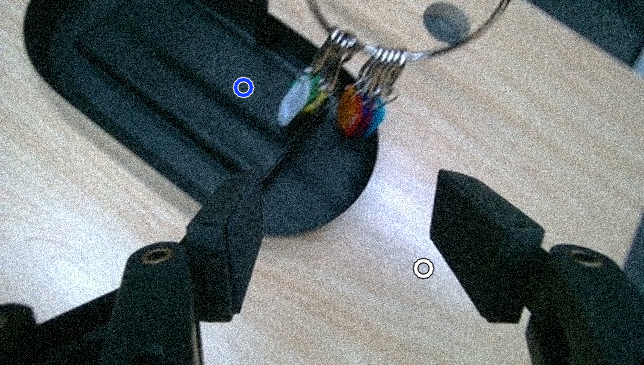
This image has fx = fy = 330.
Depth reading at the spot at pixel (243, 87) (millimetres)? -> 275 millimetres
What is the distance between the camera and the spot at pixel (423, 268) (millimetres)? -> 266 millimetres
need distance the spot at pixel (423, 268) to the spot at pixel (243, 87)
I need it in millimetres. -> 209 millimetres
